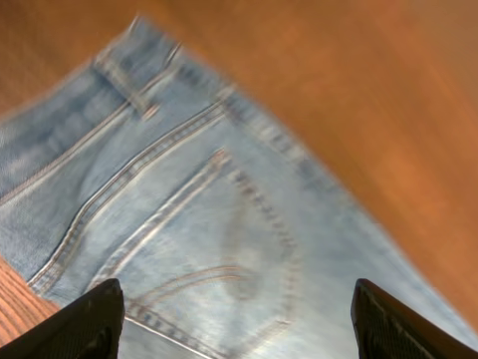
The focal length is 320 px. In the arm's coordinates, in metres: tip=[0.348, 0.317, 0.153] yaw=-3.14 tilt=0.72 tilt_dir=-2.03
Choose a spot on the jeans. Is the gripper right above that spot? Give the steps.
Jeans: pixel (141, 182)
Where the gripper would land: (160, 257)
Gap right in the image ~ -0.017 m
Gap up in the image ~ 0.058 m
Image right, in the arm's axes = (cos(yaw), sin(yaw)) = (cos(-3.14), sin(-3.14)) = (-1.000, -0.002)
Image up, in the arm's axes = (-sin(yaw), cos(yaw)) = (0.002, -1.000)
Move = gap right * image right + gap up * image up = -0.017 * (-1.000, -0.002) + 0.058 * (0.002, -1.000) = (0.017, -0.058) m
Target = tip + move = (0.348, 0.317) + (0.017, -0.058) = (0.365, 0.259) m
Length of the move = sqrt(0.017**2 + (-0.058)**2) = 0.060 m
Lined up (within 0.02 m)? 0.060 >= 0.02, so no
